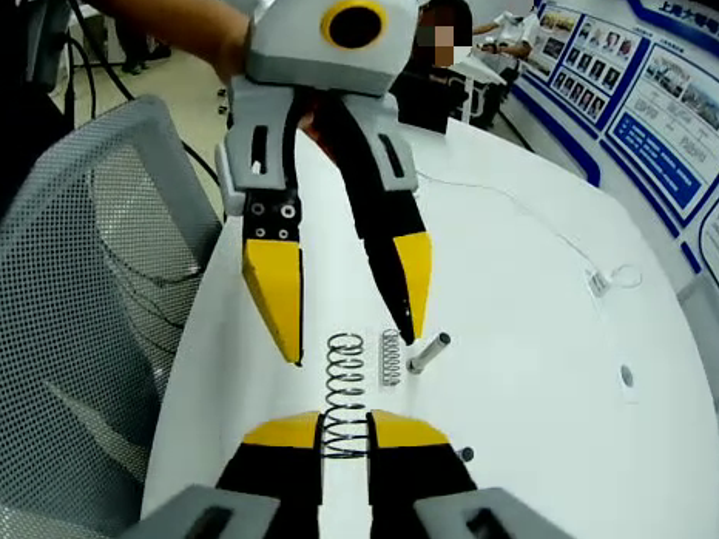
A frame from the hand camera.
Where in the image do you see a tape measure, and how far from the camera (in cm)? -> Can't see any tape measure.
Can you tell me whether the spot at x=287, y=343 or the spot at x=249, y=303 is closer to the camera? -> The spot at x=287, y=343.
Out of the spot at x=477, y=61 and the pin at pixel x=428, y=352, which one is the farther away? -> The spot at x=477, y=61.
